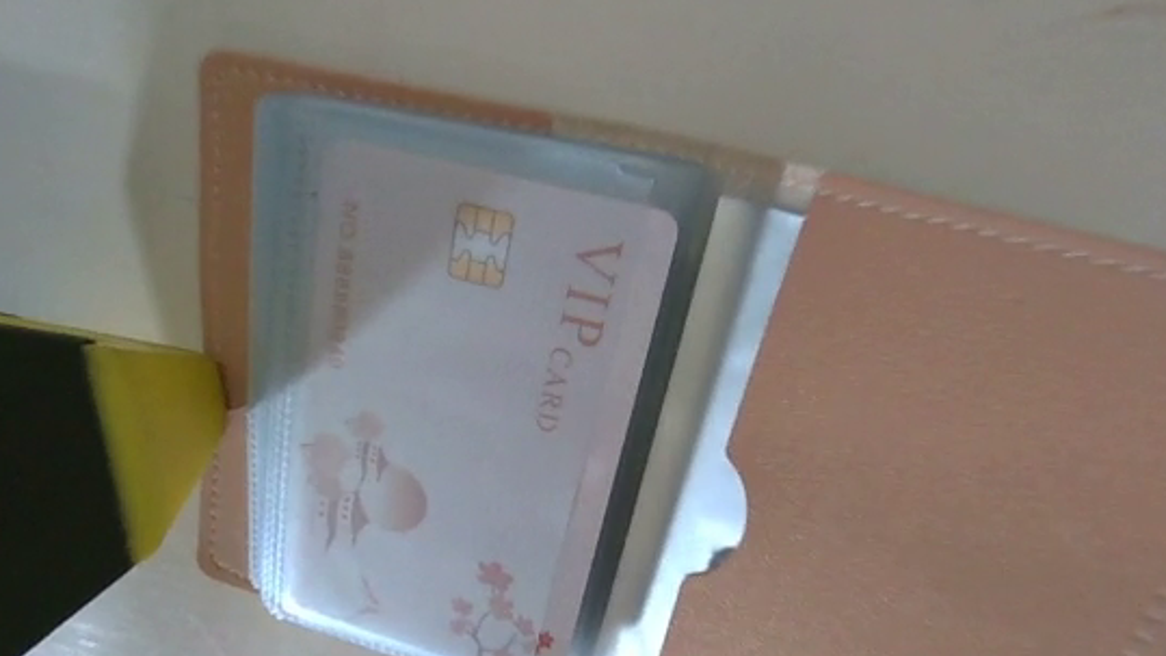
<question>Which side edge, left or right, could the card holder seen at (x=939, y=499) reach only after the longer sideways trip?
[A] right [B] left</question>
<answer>B</answer>
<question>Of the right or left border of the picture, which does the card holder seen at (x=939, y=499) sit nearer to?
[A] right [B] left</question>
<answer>A</answer>
